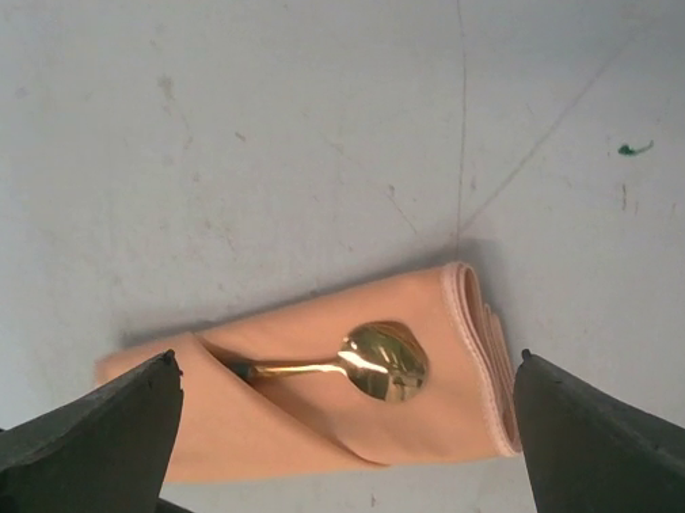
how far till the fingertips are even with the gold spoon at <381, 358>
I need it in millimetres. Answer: Approx. 71mm.
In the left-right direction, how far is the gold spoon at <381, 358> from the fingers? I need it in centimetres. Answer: 1.6cm to the right.
